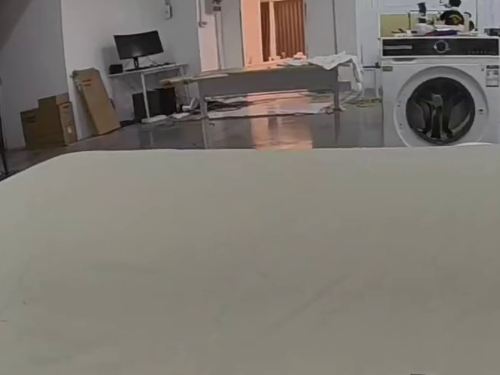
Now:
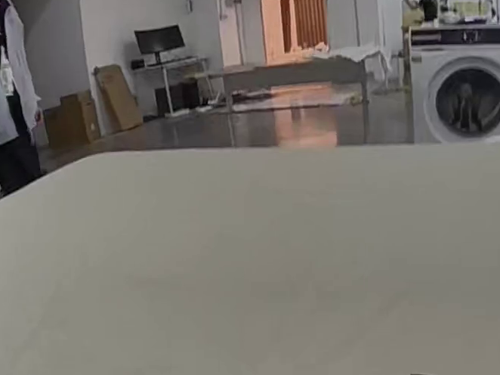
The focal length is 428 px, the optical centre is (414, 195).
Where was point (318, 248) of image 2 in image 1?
[269, 237]
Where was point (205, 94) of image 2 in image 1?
[181, 100]
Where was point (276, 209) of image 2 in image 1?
[235, 204]
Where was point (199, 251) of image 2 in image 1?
[158, 239]
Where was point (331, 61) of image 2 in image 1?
[305, 69]
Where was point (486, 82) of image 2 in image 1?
[457, 92]
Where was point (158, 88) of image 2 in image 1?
[136, 93]
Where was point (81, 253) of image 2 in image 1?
[50, 241]
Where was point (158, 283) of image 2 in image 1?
[118, 267]
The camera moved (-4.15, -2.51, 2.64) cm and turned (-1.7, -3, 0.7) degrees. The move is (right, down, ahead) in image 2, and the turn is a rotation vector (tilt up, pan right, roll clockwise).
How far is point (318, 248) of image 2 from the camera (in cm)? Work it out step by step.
In image 1: (269, 237)
Lens distortion: too large to triangulate
Depth by eye ≈ 53.7 cm
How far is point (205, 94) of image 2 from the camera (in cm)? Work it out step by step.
In image 1: (181, 100)
Lens distortion: too large to triangulate
Depth by eye ≈ 587.0 cm
